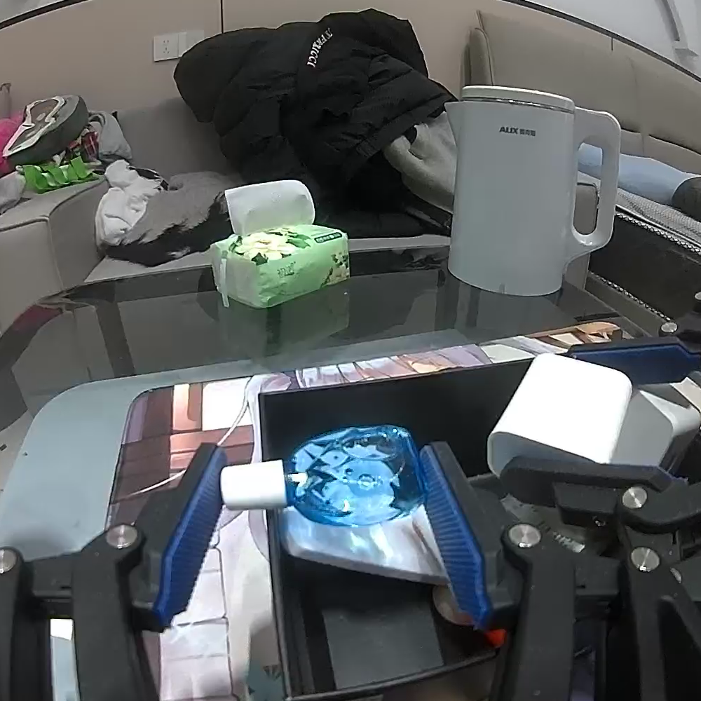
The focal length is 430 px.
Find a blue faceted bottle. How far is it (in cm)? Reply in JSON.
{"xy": [360, 474], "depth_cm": 11.2}
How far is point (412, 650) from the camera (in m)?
0.13
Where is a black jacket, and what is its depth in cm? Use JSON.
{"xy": [298, 100], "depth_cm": 86.3}
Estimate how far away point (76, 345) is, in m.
0.37
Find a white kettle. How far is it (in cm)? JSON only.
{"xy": [516, 240], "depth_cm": 42.0}
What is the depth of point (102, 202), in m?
0.94
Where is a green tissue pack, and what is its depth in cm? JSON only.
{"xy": [263, 268], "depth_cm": 38.5}
